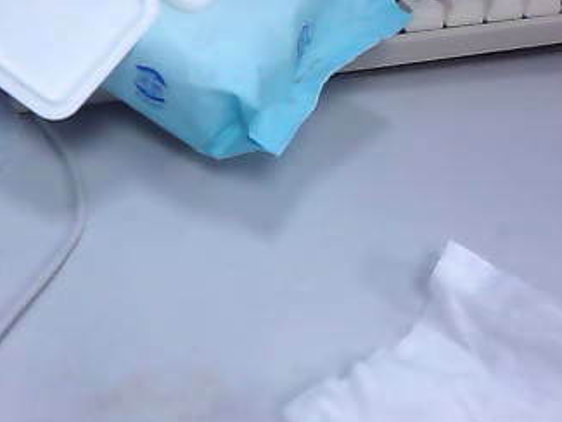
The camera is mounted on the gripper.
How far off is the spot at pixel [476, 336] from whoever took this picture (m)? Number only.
0.294

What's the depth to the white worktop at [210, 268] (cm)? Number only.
29.7

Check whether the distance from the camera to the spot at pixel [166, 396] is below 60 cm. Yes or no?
Yes.

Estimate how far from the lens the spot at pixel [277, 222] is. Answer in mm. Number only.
322

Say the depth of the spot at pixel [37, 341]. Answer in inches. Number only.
10.2

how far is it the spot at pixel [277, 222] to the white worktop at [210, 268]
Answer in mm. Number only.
40

